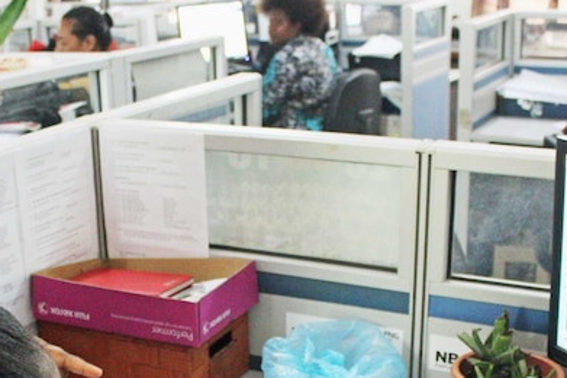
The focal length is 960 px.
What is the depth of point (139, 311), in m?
1.567
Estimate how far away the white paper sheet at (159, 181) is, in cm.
166.9
